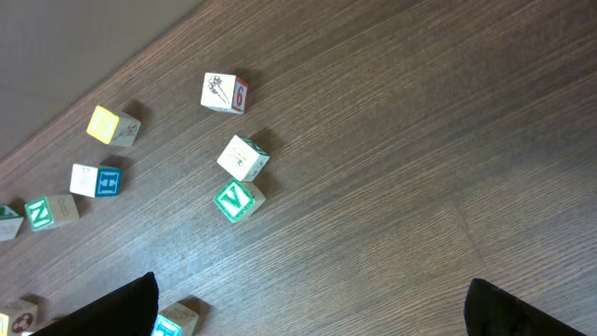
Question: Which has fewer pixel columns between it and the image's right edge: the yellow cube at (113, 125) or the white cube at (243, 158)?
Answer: The white cube.

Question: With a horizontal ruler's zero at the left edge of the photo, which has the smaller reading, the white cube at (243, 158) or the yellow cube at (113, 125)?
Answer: The yellow cube.

